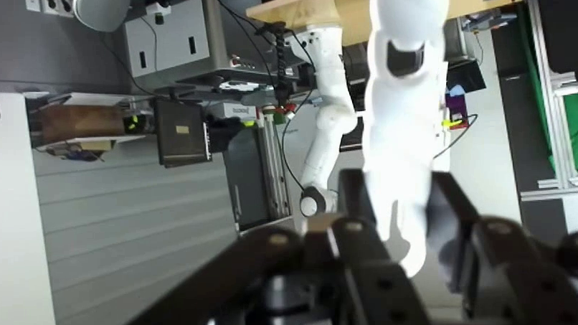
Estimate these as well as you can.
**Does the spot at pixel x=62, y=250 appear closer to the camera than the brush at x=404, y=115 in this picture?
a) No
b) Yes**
a) No

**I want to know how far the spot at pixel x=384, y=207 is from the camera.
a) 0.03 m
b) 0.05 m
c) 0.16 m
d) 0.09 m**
c) 0.16 m

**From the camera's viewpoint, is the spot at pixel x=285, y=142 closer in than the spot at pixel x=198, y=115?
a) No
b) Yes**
a) No

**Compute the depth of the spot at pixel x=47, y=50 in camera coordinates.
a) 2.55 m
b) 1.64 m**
a) 2.55 m

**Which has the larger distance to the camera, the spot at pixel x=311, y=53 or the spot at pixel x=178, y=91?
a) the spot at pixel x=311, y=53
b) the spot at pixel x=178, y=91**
b) the spot at pixel x=178, y=91

